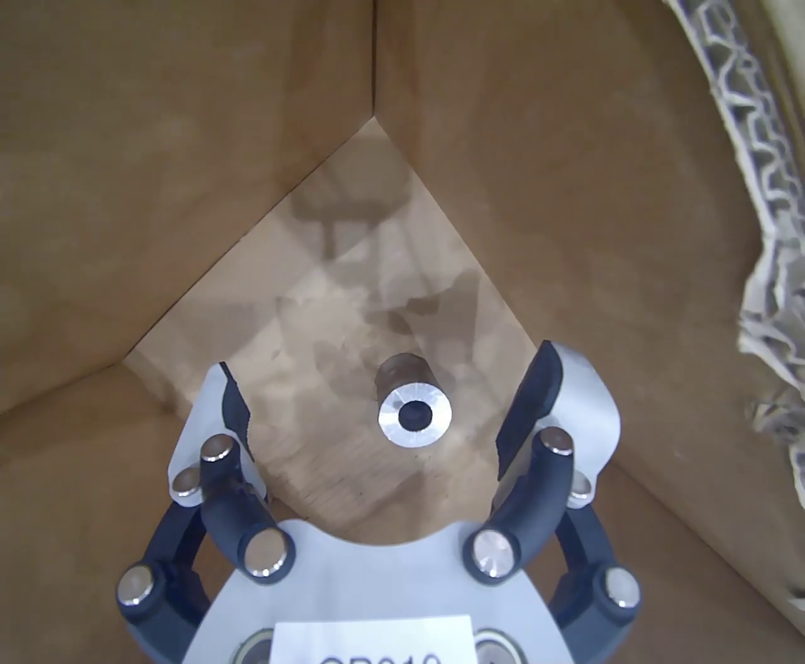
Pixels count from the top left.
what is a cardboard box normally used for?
it's used for storing or shipping things.
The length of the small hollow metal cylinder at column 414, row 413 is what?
56 millimeters
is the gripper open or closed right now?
it's open
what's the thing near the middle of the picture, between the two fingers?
a hollow metal cylinder
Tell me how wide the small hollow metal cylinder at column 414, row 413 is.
37 millimeters
